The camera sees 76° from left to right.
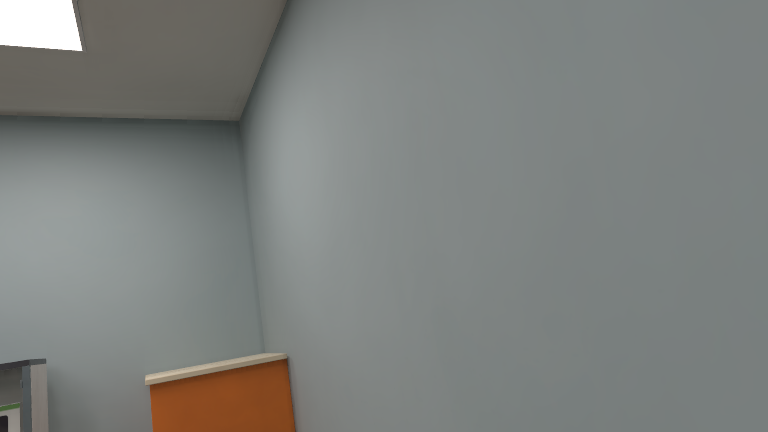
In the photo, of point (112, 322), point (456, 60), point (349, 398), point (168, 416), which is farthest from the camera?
point (112, 322)

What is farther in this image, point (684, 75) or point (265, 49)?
point (265, 49)

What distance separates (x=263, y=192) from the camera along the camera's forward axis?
10.704 feet

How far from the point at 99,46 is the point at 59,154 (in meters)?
1.008

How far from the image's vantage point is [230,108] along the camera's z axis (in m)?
3.622

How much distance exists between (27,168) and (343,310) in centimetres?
248.1

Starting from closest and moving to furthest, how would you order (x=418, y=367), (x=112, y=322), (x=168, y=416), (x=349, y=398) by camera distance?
(x=418, y=367) → (x=349, y=398) → (x=168, y=416) → (x=112, y=322)

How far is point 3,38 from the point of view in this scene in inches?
95.41

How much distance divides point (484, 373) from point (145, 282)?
9.076 feet

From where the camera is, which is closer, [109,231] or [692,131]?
[692,131]

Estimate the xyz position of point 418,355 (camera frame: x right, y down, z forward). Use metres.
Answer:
(0.107, 0.433, 1.536)

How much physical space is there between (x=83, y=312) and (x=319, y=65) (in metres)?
2.256

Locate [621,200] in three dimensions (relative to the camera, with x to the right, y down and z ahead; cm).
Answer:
(41.3, -2.7, 86.0)

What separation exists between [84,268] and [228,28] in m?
1.798

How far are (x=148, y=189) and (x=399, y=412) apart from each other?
8.520ft

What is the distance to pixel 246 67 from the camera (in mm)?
3105

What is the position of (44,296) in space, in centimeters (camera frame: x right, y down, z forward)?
(-209.2, 49.6, 304.7)

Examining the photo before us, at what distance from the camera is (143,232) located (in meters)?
3.370

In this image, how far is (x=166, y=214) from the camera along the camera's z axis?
11.354 ft

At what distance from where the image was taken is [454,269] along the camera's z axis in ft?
4.365

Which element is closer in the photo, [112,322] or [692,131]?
[692,131]

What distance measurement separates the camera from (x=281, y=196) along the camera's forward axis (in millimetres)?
2865

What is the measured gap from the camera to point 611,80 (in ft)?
2.830
